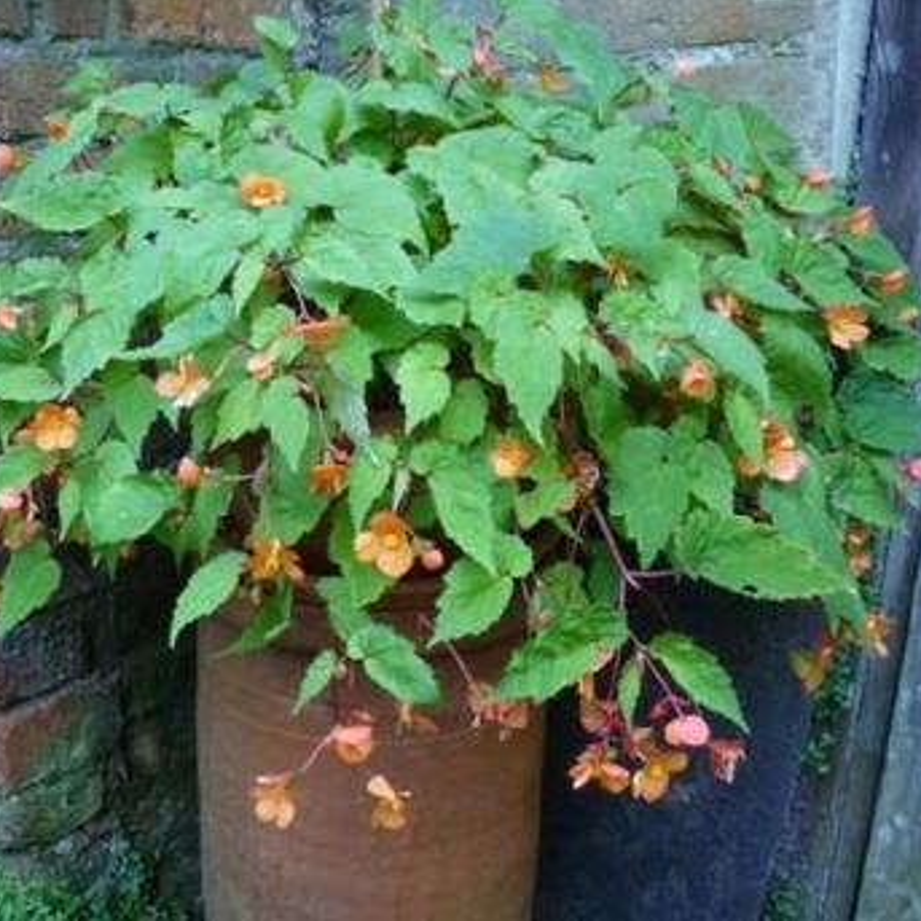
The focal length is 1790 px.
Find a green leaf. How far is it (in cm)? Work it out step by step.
Pixel: (753, 559)
Edges: (677, 538), (847, 586)
Size in the image = sqrt((847 - 677)^2 + (586 - 538)^2) = 177 px
Real size: about 11.9 cm
Depth = focal length * real size / size in the image = 1790 * 11.9 / 177 = 120.3 cm
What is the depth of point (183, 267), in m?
1.219
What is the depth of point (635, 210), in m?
1.267
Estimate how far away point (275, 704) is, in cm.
139.5
